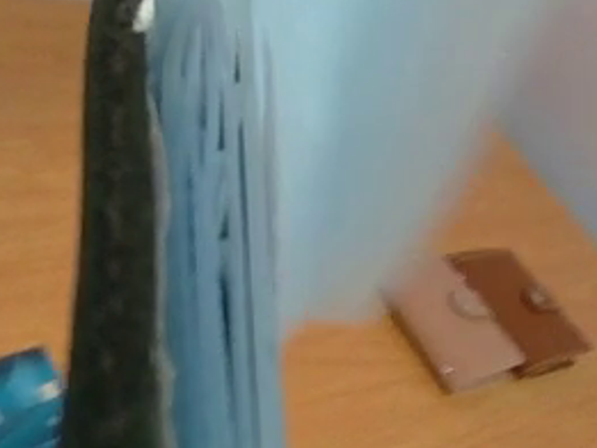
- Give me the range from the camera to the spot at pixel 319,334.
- I'd estimate 59.4 cm.
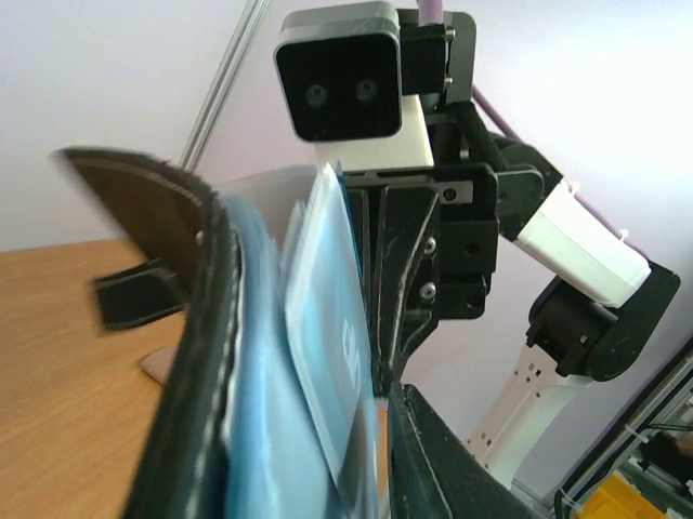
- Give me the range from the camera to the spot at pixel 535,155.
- I'd estimate 26.8 cm.
